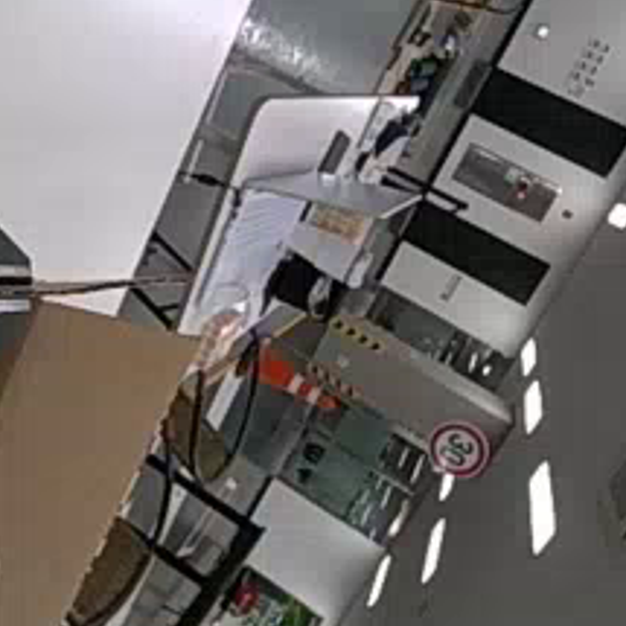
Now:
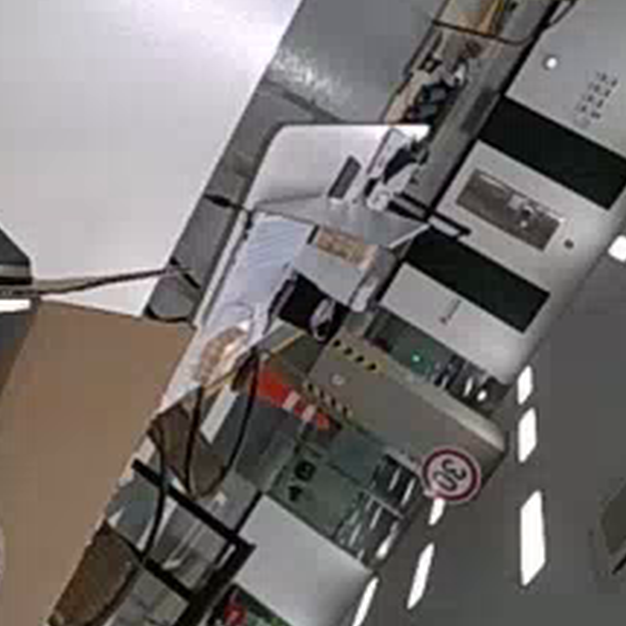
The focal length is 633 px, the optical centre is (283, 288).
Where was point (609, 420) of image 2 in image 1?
[614, 388]
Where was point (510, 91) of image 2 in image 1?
[502, 62]
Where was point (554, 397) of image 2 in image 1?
[559, 369]
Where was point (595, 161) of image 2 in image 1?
[591, 129]
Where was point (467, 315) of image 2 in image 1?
[468, 291]
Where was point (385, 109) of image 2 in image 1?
[376, 85]
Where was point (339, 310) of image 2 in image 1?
[335, 287]
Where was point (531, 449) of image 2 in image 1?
[537, 421]
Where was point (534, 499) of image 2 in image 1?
[542, 470]
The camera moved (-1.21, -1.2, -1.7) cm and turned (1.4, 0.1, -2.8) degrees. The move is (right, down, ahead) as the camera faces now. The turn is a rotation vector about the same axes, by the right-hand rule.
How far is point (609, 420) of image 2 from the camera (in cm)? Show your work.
Match in image 1: (614, 388)
Lens distortion: small
Without the rotation = (614, 388) rotated by (-1.4, -0.1, 2.8) degrees = (608, 420)
Disparity in x = 608 - 609 = -1 px, too small to triangulate
Depth by eye ≈ 519.0 cm
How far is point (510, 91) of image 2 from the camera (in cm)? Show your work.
Match in image 1: (502, 62)
Lens distortion: small
Without the rotation = (502, 62) rotated by (-1.4, -0.1, 2.8) degrees = (509, 90)
Disparity in x = 509 - 510 = -1 px, too small to triangulate
Depth by eye ≈ 978.8 cm
